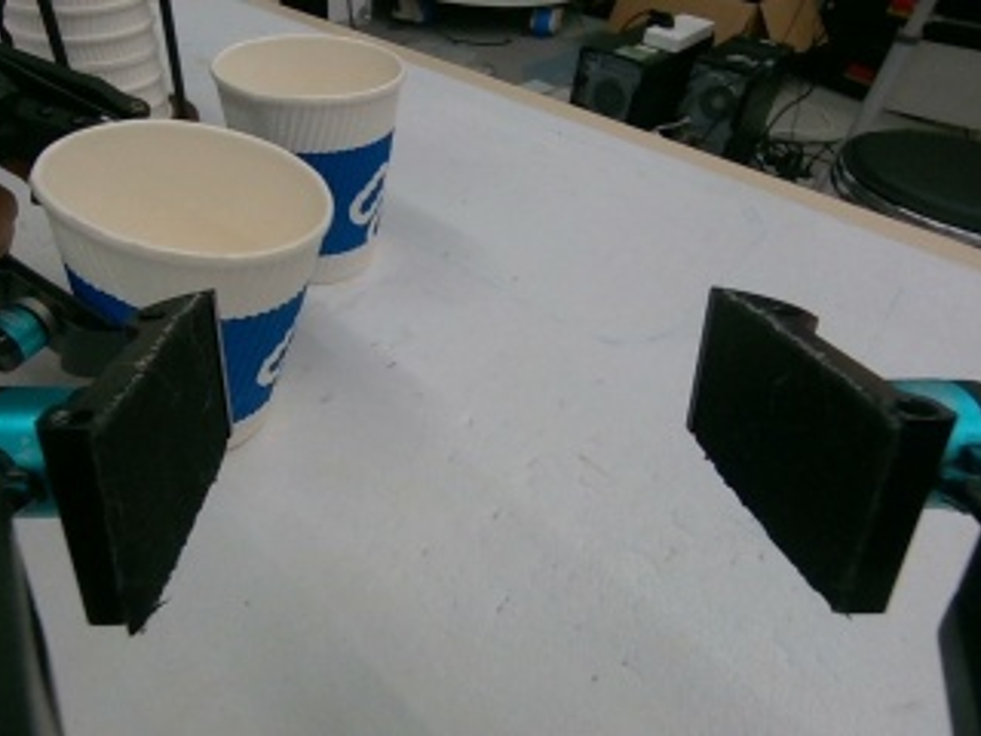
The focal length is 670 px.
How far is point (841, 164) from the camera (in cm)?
96.9
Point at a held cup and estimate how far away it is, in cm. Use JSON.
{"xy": [179, 231], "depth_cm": 21.2}
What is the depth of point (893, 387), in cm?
7.6
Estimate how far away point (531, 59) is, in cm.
259.6
